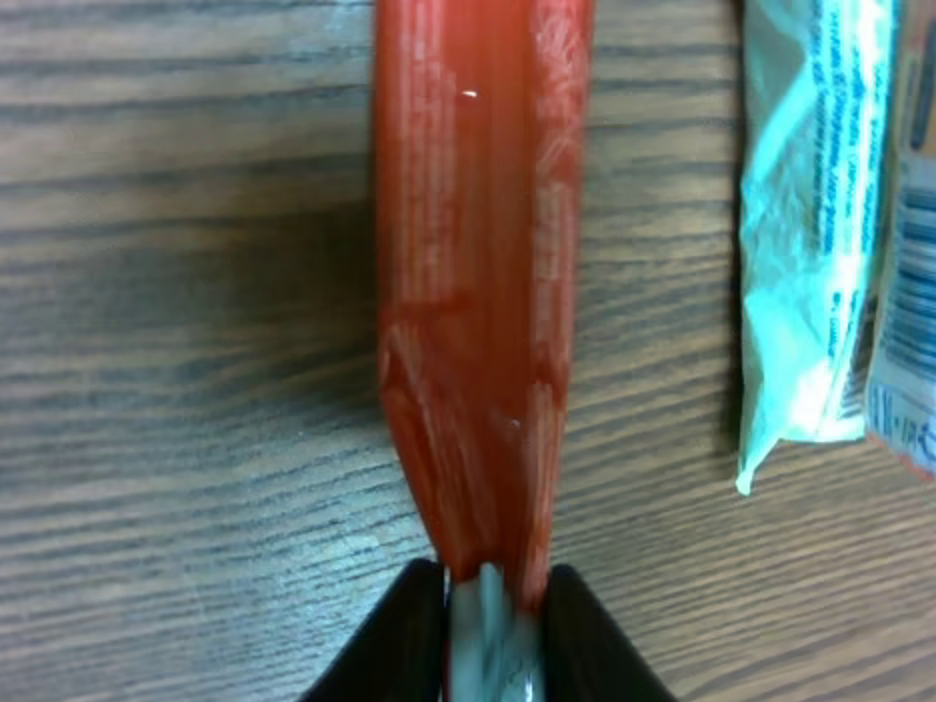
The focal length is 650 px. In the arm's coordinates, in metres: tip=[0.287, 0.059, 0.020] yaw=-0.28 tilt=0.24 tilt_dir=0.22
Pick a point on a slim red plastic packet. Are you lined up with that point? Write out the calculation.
Slim red plastic packet: at (479, 61)
Going straight down, the gripper lands at: (496, 595)
Error right in the picture ~ 0.002 m
Error up in the picture ~ 0.075 m
Picture right, in the arm's axes = (cos(yaw), sin(yaw)) = (cos(-0.28), sin(-0.28)) = (0.961, -0.276)
Picture up, in the arm's axes = (-sin(yaw), cos(yaw)) = (0.276, 0.961)
Move = error right * picture right + error up * picture up = 0.002 * (0.961, -0.276) + 0.075 * (0.276, 0.961) = (0.023, 0.072) m
New position = tip + move = (0.287, 0.059) + (0.023, 0.072) = (0.310, 0.131) m
Distance to move = sqrt(0.023**2 + 0.072**2) = 0.076 m
Lined up (within 0.02 m)? 0.076 >= 0.02, so no
